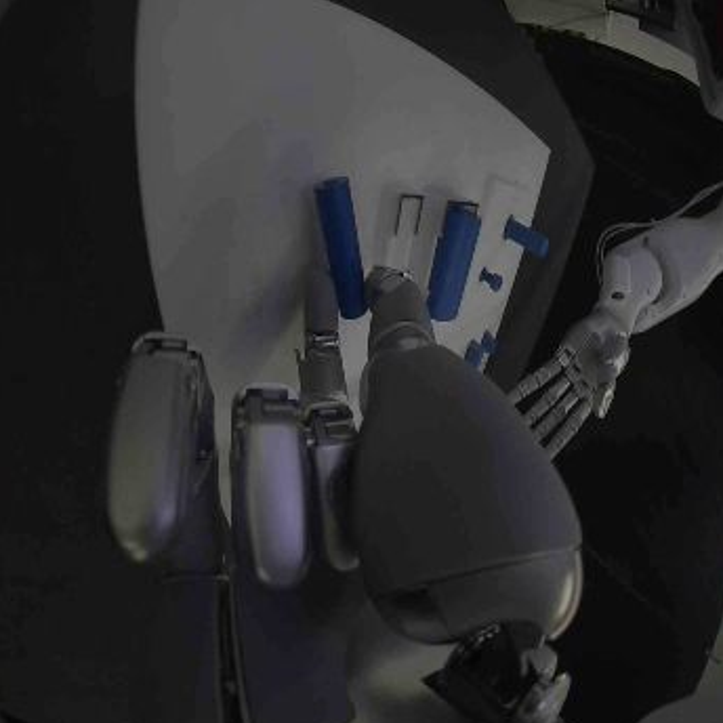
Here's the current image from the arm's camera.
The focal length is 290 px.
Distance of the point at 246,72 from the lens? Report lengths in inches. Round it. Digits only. 3
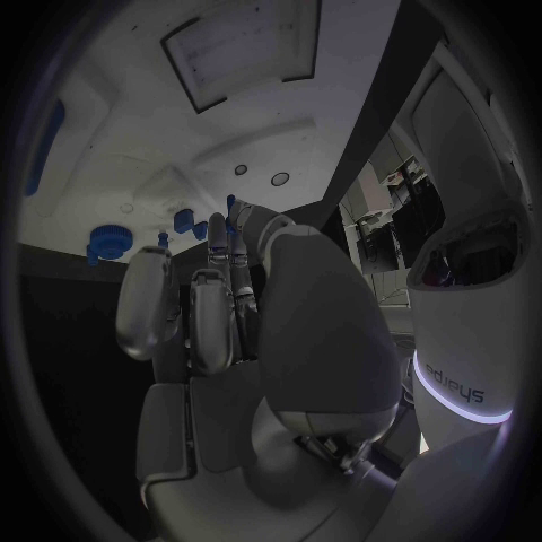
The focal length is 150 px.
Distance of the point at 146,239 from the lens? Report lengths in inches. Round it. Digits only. 7
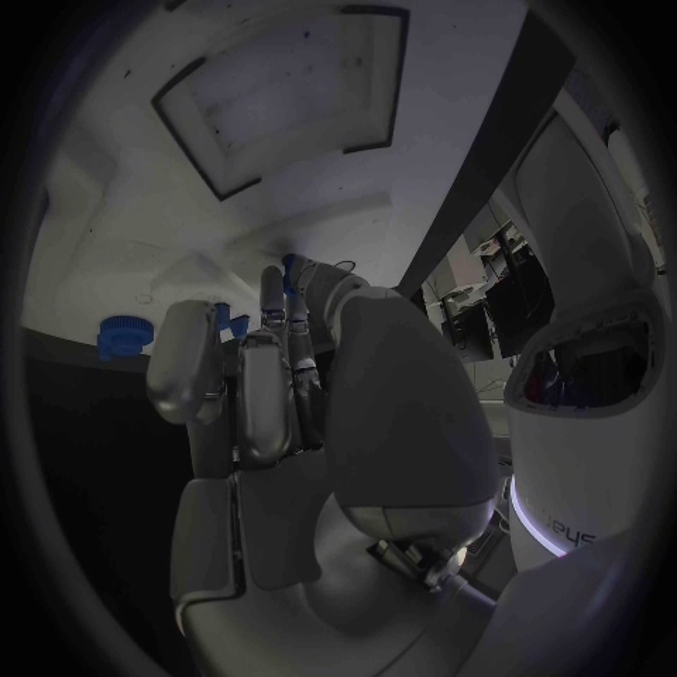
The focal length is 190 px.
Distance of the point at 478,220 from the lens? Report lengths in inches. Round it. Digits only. 29
